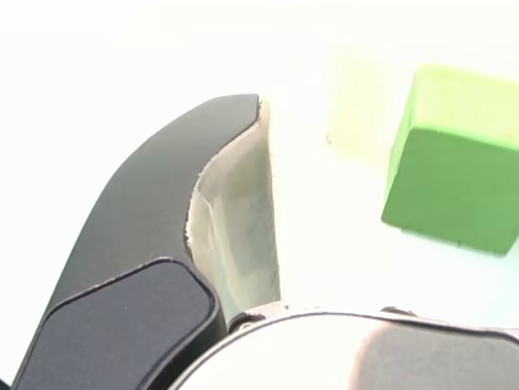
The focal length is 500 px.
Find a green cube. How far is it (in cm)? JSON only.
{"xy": [470, 157], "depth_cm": 14.2}
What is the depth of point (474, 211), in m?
0.152
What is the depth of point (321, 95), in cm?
19.0
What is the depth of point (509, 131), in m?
0.141
